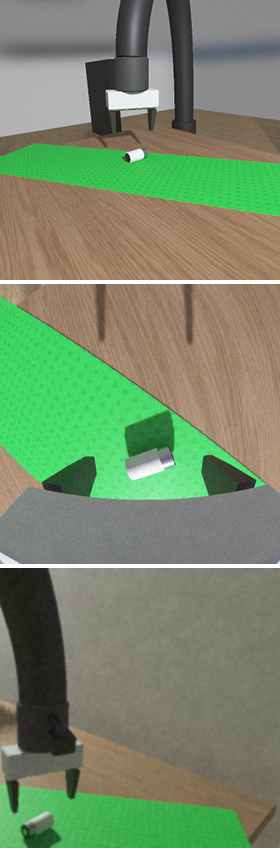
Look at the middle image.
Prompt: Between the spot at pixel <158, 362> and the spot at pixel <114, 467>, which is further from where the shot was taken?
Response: The spot at pixel <114, 467>.

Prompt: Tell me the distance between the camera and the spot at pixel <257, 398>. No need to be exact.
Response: Approx. 166 millimetres.

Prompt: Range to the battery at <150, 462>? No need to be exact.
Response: Approx. 166 millimetres.

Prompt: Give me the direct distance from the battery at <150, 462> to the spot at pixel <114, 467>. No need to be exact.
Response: Approx. 55 millimetres.

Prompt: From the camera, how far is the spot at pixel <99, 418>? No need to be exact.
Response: Approx. 185 millimetres.

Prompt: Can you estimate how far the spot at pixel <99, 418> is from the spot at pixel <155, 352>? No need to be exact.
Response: Approx. 95 millimetres.

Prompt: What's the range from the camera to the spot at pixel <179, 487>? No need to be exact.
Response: Approx. 199 millimetres.

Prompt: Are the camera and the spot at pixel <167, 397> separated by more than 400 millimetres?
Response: No.

